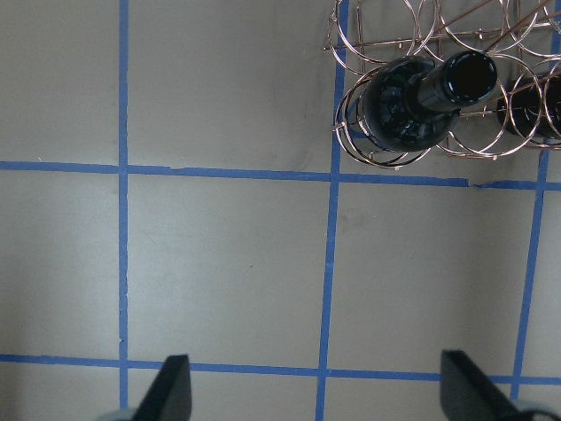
Query: Work out how far the point at (190, 206) is from the camera's viewpoint.
Result: 480 mm
Query: How much distance separates the camera from the point at (441, 157)?
Result: 466 mm
Query: how far between the point at (469, 89) and the point at (358, 64)
Result: 263 mm
Query: What's the range from the camera to the point at (469, 89)?
Result: 213 mm
Query: Is the point at (383, 92) out past 200 mm from the camera?
Result: yes
Query: In this picture, how far from the camera is the point at (358, 64)?
Result: 456 mm
Query: So how far is the point at (258, 185) from the point at (383, 92)?
Result: 213 mm
